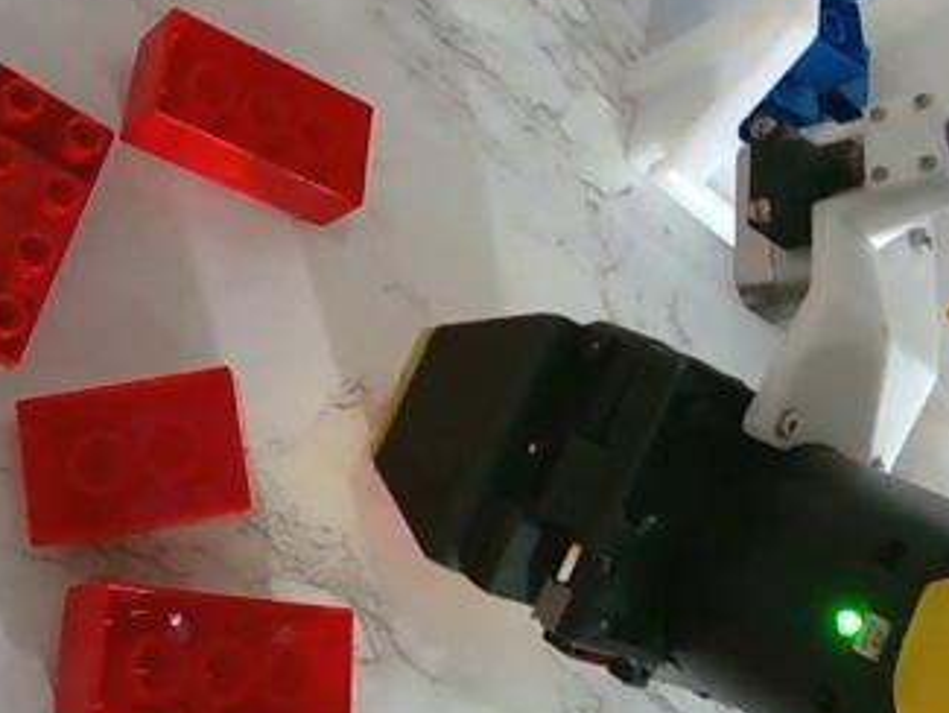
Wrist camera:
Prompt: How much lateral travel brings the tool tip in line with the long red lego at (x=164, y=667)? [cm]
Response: left 3.4

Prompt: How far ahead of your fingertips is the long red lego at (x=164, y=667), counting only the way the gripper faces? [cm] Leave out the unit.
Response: 9.8

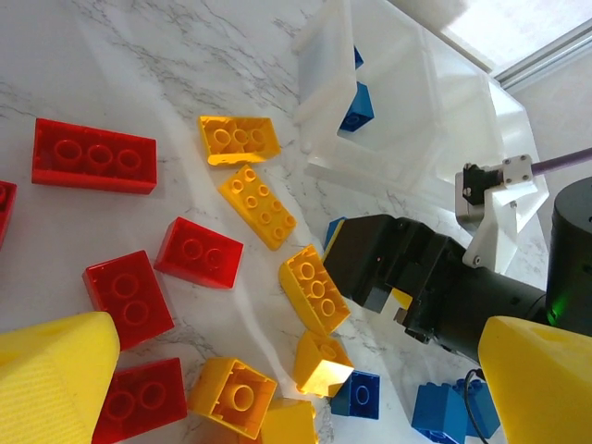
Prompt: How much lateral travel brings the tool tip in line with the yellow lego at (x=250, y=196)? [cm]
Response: left 3.8

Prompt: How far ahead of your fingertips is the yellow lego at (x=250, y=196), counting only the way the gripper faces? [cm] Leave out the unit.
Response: 17.8

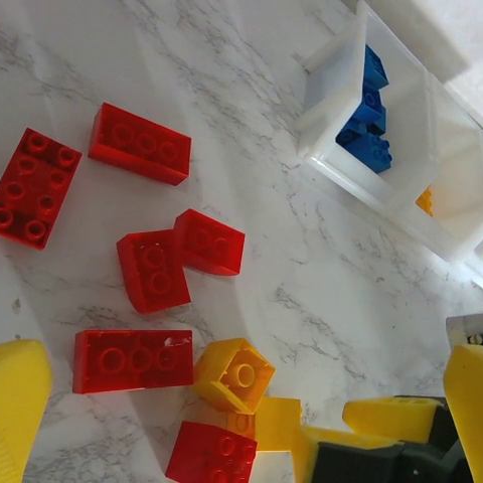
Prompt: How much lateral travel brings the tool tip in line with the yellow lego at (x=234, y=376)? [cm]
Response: left 0.7

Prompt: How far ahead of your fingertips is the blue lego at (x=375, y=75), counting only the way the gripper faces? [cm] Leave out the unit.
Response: 35.5

